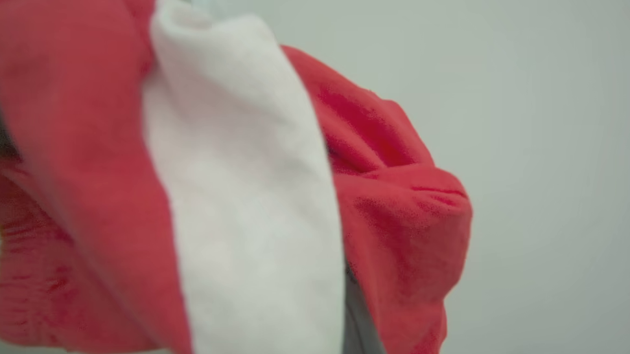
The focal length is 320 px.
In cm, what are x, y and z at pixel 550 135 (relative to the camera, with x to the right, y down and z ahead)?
(35.5, -6.3, 47.6)

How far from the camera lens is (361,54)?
2.112 ft

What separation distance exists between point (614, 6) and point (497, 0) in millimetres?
148

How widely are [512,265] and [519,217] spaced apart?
8.8cm

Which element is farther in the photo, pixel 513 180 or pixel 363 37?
pixel 363 37

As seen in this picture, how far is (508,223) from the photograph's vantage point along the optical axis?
527 mm

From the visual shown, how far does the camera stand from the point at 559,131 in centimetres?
46.9

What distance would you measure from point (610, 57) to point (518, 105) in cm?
12.2

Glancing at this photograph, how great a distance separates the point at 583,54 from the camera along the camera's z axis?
17.28 inches

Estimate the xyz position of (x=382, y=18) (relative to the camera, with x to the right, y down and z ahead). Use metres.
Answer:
(0.123, -0.291, 0.607)

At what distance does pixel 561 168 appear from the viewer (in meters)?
0.472

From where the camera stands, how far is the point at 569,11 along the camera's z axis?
1.450ft

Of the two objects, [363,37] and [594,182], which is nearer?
[594,182]

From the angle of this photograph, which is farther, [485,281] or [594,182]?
[485,281]

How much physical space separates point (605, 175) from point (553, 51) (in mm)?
193

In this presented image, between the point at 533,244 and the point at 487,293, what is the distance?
125mm

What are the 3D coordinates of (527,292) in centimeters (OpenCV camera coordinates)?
(36.8, 19.9, 52.3)

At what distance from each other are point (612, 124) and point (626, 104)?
29mm

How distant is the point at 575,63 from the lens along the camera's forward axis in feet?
1.463

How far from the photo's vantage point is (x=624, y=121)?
420 millimetres

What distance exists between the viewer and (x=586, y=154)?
45.1 centimetres
